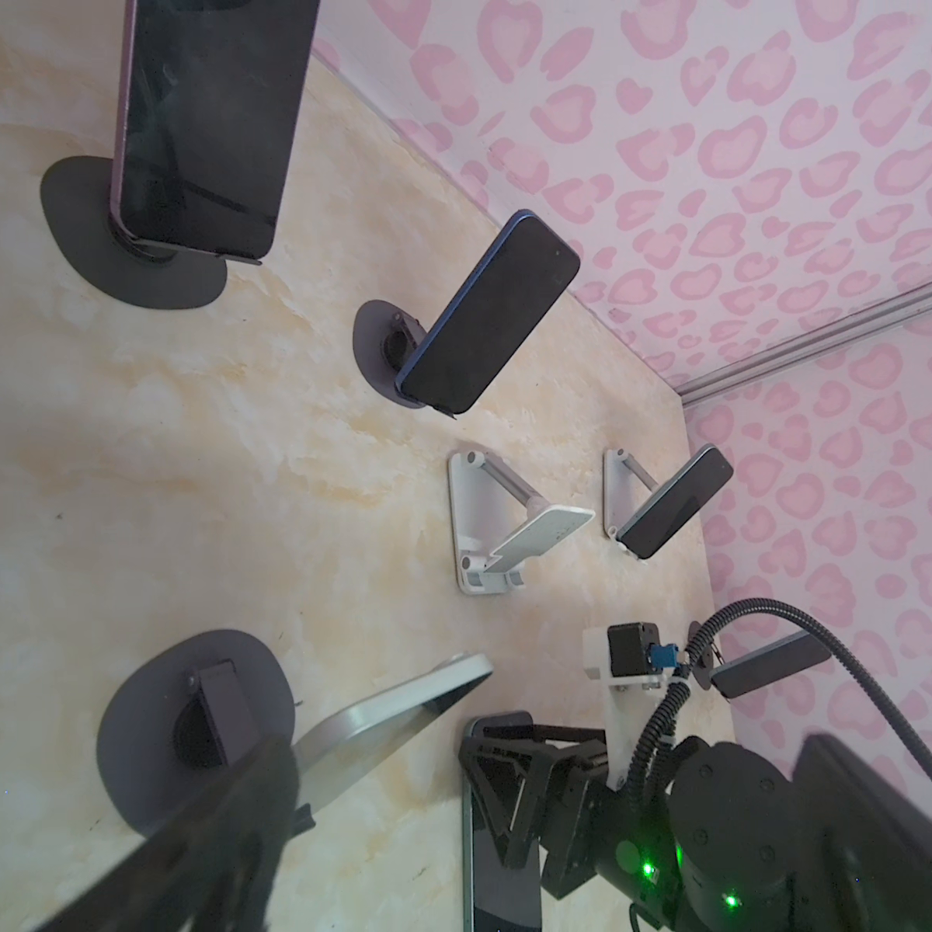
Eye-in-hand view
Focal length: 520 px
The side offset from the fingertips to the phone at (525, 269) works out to 0.8 cm left.
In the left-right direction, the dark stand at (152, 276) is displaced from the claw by 21.4 cm left.
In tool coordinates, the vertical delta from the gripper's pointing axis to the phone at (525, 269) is 4.1 cm up.
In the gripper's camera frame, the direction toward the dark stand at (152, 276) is up.
